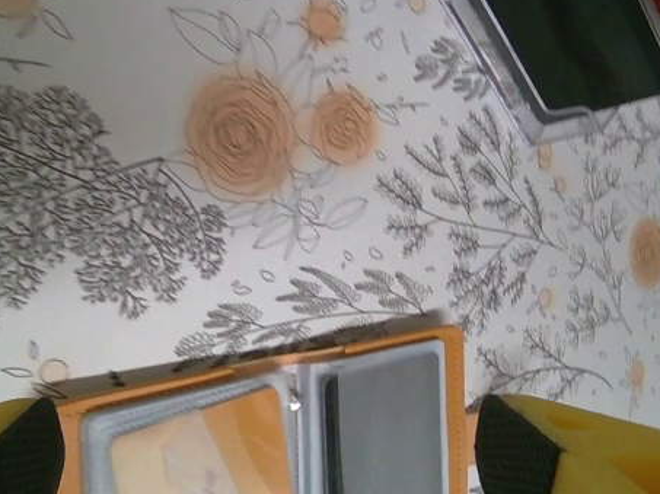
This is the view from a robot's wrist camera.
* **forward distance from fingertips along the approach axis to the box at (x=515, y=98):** 0.18 metres
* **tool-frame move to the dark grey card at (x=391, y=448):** 0.05 metres to the right, 0.09 metres down, 0.08 metres forward
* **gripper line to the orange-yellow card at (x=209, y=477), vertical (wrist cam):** 0.07 metres down
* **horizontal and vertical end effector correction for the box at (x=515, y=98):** 0.11 metres to the right, 0.01 metres up
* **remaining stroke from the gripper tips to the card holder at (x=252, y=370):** 0.07 metres
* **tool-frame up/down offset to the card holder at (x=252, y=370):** 0.05 metres down
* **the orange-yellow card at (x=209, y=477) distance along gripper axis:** 0.05 metres
